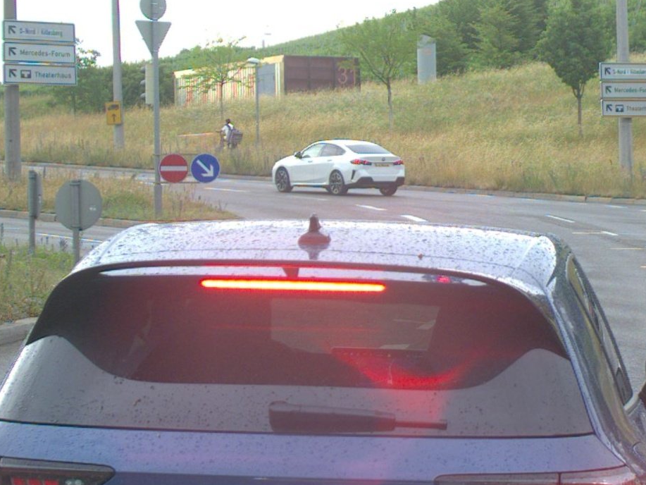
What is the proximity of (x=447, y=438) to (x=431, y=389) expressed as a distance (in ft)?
0.36

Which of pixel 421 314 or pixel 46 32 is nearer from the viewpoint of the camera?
pixel 421 314

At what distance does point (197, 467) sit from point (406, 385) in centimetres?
48

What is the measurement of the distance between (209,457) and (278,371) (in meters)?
0.24

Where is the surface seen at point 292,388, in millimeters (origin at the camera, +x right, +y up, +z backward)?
(-63, -300, -5006)

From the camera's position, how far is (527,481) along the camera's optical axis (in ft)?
16.1

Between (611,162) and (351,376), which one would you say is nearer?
(351,376)

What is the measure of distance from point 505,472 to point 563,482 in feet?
0.40

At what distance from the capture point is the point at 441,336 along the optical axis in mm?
5011

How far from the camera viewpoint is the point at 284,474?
4877 millimetres

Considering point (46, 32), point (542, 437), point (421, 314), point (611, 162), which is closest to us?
point (542, 437)

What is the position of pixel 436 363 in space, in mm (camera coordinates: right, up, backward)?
(233, -247, -4953)

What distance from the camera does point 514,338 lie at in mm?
5012

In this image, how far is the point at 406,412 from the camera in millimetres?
5031

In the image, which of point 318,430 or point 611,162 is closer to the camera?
point 318,430

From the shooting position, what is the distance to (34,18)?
58.7 m

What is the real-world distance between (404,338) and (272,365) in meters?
0.84

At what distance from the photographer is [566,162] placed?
238 feet

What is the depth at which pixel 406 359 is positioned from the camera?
16.9 feet

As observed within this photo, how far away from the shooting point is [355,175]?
63.7 m

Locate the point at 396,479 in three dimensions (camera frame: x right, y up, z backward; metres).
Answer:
(0.15, -0.47, -4.85)

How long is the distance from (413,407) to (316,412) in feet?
2.69

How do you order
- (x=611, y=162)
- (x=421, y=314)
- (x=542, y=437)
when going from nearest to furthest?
(x=542, y=437)
(x=421, y=314)
(x=611, y=162)
